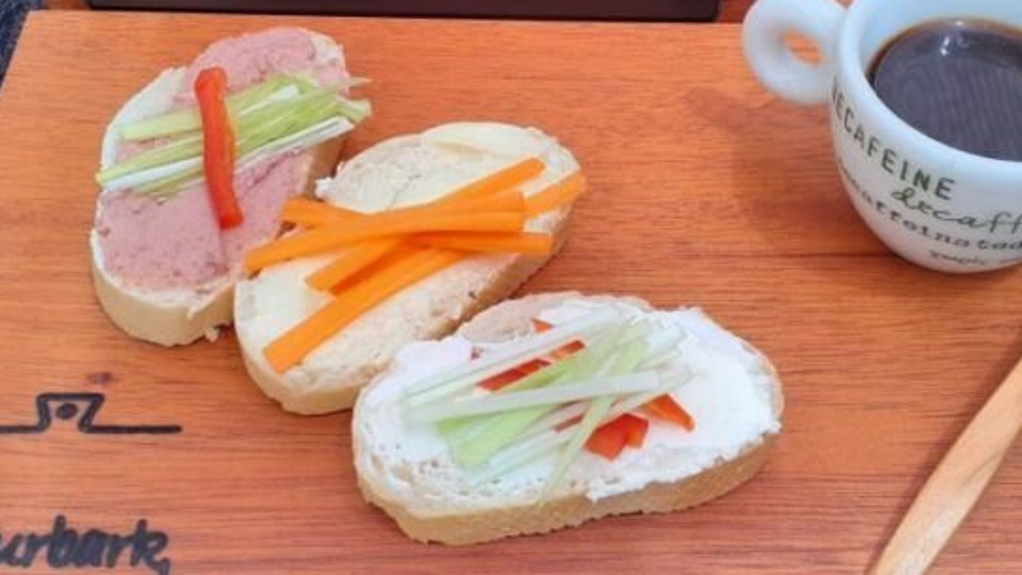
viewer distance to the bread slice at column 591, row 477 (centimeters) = 40
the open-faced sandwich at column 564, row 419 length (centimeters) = 8
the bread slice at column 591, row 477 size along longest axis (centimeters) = 8
